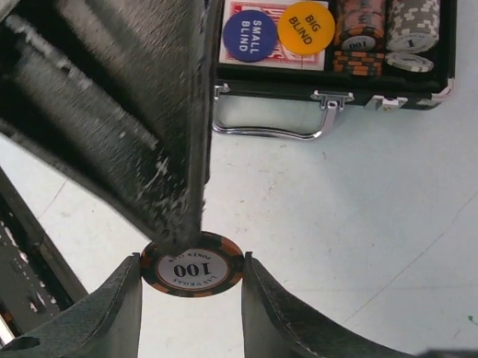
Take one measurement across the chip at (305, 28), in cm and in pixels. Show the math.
True size ≈ 4.8 cm
Edge pixels: (277, 28), (334, 28)
Size in the image = 334 - 277 = 57 px
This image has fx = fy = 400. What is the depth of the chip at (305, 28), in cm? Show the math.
Distance = focal length * true size / size in the image = 400 * 4.8 / 57 = 33.7 cm
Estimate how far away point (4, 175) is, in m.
0.374
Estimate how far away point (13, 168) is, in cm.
37.2
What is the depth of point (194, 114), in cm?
10.2
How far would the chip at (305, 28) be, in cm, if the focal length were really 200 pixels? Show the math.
Distance = focal length * true size / size in the image = 200 * 4.8 / 57 = 16.8 cm
